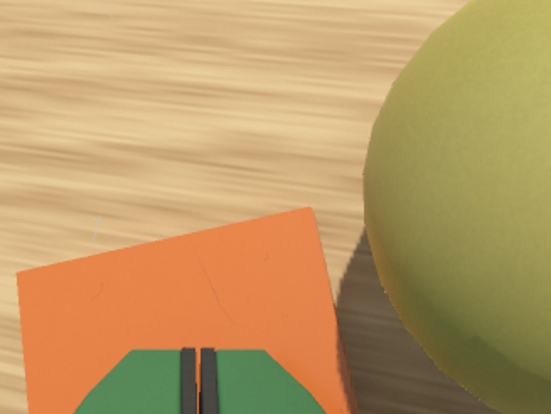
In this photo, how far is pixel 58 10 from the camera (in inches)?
7.01

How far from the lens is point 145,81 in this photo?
0.171 m

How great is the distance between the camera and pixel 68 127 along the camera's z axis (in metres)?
0.171

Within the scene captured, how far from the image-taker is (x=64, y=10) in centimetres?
17.8

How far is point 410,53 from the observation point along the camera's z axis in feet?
0.533

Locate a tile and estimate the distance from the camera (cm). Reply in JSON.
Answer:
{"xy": [187, 305], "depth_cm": 15.2}

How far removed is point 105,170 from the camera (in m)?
0.167
